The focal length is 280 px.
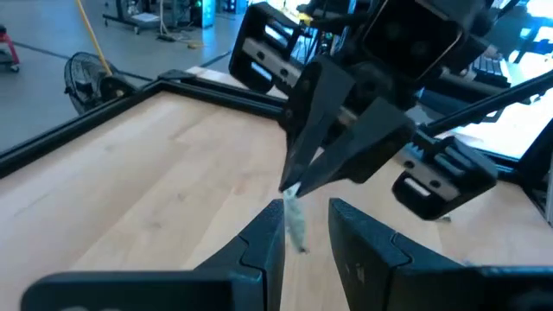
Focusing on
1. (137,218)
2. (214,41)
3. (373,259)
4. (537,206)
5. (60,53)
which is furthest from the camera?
(214,41)

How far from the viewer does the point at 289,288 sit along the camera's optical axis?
26.9 cm

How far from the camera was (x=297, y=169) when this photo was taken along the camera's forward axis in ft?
0.432

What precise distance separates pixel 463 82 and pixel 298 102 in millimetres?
774

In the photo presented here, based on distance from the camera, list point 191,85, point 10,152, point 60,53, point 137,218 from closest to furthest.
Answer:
1. point 137,218
2. point 10,152
3. point 191,85
4. point 60,53

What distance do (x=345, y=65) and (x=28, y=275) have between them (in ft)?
1.015

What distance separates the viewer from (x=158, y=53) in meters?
3.234

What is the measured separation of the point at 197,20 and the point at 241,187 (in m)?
4.706

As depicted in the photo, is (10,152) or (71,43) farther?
(71,43)

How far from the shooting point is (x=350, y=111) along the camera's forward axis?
0.588 feet

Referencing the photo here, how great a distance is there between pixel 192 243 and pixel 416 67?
0.846 ft

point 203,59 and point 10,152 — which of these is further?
point 203,59

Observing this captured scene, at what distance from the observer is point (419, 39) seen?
159mm

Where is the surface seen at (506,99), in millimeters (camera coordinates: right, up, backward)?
(351, 91, -427)

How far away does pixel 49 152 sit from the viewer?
0.369 meters

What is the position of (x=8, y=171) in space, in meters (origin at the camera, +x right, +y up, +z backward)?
(-0.319, -0.015, -0.326)

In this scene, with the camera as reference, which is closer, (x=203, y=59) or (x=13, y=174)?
(x=13, y=174)

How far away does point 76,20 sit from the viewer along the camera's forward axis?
3.787m

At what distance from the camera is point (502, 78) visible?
76.7 cm

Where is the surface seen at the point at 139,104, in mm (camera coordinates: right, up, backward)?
(-257, 99, -512)

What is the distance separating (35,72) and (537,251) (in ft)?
10.716

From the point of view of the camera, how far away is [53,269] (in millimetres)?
247

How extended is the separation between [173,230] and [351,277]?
262 mm
